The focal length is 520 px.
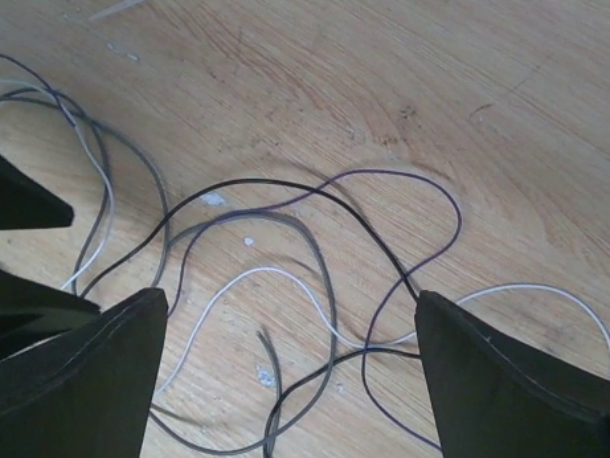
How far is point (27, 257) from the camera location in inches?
13.43

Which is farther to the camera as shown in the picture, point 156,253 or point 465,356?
point 156,253

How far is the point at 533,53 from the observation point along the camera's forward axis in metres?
0.304

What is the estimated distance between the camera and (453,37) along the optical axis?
1.018 ft

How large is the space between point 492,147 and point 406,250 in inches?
3.11

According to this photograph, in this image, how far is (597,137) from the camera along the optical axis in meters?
0.299

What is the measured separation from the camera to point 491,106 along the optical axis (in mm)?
307

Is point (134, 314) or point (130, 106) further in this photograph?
point (130, 106)

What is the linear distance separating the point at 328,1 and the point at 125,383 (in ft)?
0.901

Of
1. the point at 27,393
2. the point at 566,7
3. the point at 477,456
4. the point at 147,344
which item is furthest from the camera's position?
the point at 566,7

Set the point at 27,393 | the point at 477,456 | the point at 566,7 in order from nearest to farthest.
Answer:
the point at 27,393, the point at 477,456, the point at 566,7

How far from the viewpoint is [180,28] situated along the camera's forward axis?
0.330 meters

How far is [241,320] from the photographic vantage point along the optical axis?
32.3cm

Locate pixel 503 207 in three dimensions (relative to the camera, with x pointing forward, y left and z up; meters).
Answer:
(0.305, -0.117, 0.013)

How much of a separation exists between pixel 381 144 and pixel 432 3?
0.294 feet

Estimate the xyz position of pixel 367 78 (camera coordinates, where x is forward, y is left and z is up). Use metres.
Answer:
(0.316, -0.038, 0.091)

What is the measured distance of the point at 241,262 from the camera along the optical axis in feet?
1.062

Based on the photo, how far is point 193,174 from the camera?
0.328 metres

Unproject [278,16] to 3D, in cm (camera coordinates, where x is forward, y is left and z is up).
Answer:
(32.3, 1.6, 13.1)

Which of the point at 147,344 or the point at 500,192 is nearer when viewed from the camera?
the point at 147,344

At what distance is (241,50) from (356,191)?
11.3 cm

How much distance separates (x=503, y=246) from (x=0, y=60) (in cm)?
34.4

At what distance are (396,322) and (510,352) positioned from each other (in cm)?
21.7
